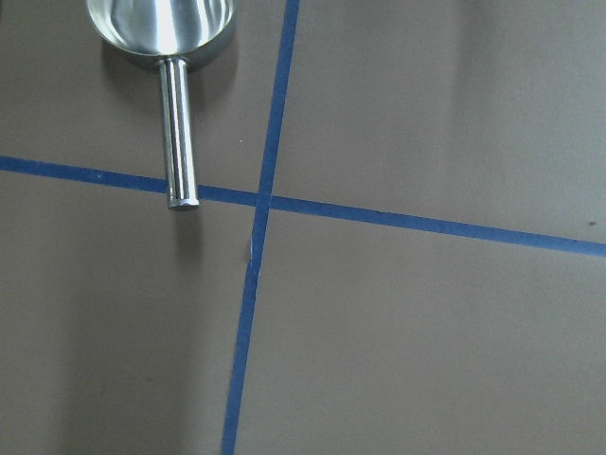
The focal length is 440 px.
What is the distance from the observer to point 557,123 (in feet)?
1.122

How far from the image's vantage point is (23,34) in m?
0.309

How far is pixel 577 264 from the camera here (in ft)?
1.115

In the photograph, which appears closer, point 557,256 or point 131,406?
point 131,406

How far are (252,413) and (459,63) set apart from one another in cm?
30.4

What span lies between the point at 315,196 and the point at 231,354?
129mm

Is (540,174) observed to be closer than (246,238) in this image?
No

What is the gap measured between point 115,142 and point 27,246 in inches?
3.72

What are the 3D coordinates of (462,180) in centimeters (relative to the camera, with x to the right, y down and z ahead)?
(12.1, -3.5, 33.4)

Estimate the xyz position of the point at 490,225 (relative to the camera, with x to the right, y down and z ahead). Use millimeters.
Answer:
(143, -1, 335)

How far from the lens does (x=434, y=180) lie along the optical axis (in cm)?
33.2

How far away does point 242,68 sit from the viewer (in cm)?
32.2

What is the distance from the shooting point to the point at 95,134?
31.2 centimetres

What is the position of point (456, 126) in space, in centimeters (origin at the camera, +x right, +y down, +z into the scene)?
(11.7, -7.6, 33.5)

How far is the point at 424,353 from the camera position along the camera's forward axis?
327 mm

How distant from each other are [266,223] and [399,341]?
132 millimetres

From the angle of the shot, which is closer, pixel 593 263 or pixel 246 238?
pixel 246 238

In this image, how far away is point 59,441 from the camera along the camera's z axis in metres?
0.303

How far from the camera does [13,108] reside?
1.009ft

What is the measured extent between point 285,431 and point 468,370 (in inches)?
5.65

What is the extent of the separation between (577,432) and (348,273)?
217 millimetres
